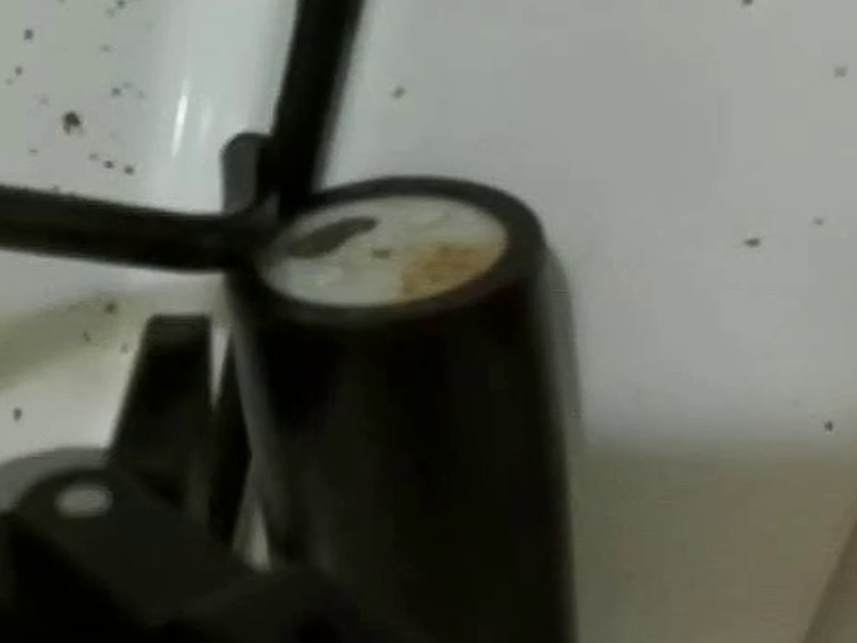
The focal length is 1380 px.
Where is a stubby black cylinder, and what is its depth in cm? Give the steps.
Pixel: (393, 339)
Opposite edges: (255, 451), (567, 416)
Size in the image = √((567 − 255)² + (451 − 416)²) = 314 px
Physical size ≈ 4.1 cm
Distance = focal length × physical size / size in the image = 1380 × 4.1 / 314 = 18.0 cm
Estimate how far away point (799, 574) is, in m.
0.222
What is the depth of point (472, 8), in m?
0.175
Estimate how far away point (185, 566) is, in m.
0.103
